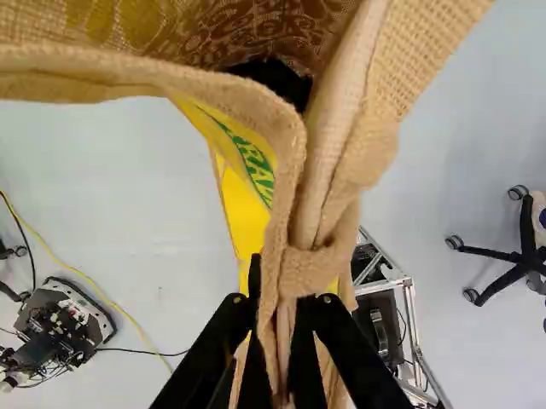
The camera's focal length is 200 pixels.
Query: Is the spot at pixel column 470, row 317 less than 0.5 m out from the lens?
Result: no
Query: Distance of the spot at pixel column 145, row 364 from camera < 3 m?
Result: yes
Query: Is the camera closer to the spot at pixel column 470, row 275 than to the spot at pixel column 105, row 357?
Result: yes
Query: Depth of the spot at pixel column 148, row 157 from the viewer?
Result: roughly 1.0 m
